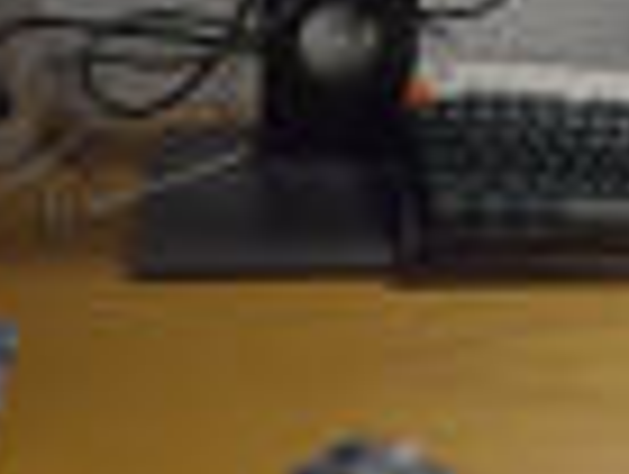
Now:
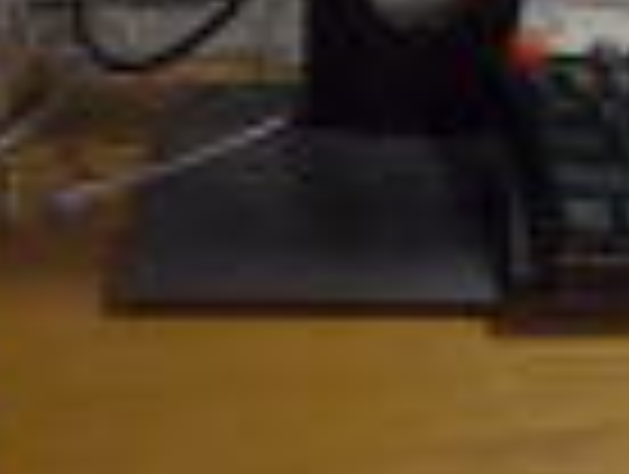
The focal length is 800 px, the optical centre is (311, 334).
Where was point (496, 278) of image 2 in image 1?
[393, 250]
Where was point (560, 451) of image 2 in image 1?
[434, 355]
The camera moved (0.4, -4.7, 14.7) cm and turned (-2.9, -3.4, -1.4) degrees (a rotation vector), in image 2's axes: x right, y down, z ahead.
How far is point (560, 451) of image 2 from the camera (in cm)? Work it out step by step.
Same point in image 1: (434, 355)
Lens distortion: too large to triangulate
Depth ≈ 25.9 cm
